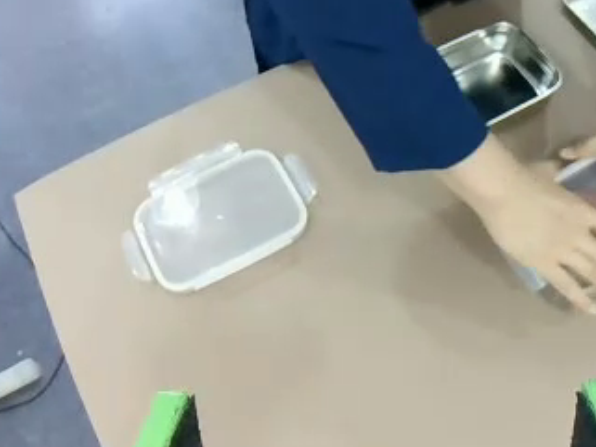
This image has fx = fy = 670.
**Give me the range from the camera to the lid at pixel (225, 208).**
Maybe 76.3 cm.

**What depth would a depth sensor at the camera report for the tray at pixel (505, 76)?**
I'd say 86.8 cm.

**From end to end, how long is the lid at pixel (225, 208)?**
around 22.8 cm

